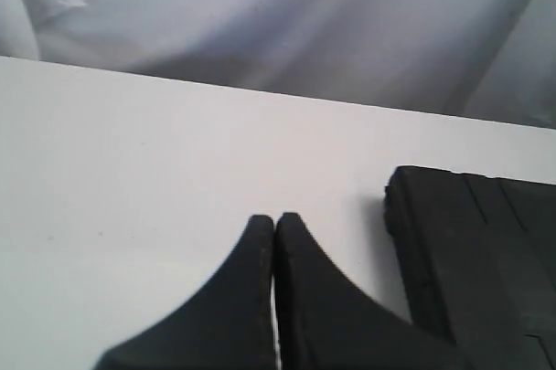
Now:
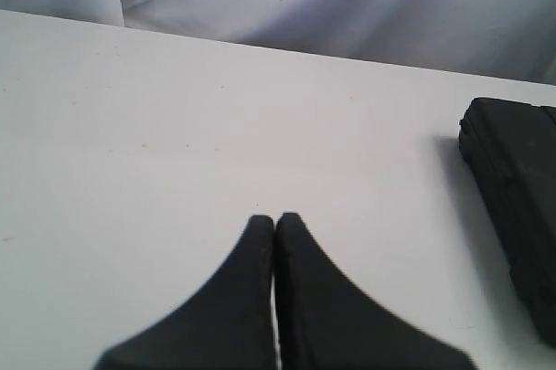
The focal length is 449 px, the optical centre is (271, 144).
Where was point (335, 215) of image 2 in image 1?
hidden
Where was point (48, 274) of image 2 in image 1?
out of view
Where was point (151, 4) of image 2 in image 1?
[66, 17]
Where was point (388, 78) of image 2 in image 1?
[318, 119]
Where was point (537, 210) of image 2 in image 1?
[448, 326]
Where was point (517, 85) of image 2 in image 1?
[444, 120]
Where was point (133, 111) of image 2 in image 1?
[39, 191]
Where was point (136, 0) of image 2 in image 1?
[49, 13]
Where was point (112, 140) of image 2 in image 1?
[13, 236]
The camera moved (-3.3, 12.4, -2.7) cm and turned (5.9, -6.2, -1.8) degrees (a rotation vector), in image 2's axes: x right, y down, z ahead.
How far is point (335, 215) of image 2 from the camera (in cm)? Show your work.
Same point in image 1: hidden, so can't triangulate
Depth by eye ≈ 39.1 cm
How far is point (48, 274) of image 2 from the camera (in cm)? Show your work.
Same point in image 1: out of view, so can't triangulate
Depth by eye ≈ 31.6 cm
